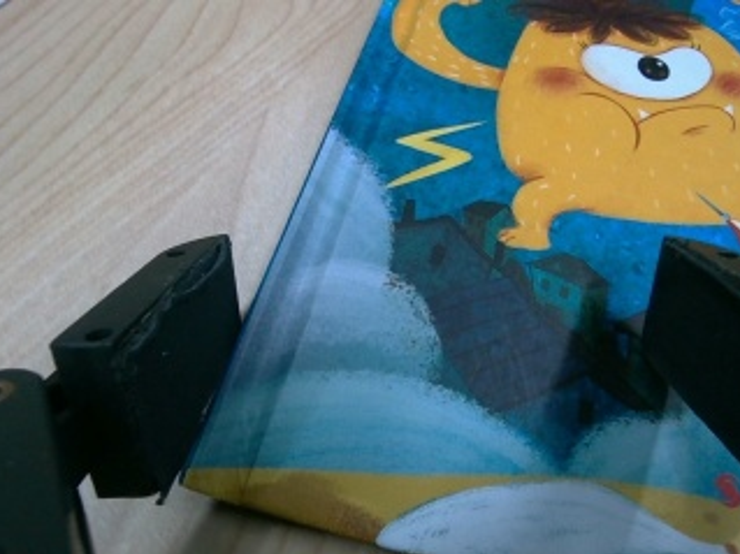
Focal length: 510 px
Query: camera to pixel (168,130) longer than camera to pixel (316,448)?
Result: Yes
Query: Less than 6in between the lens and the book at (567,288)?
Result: Yes
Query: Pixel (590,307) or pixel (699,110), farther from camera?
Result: pixel (699,110)
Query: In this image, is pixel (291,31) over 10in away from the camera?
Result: No
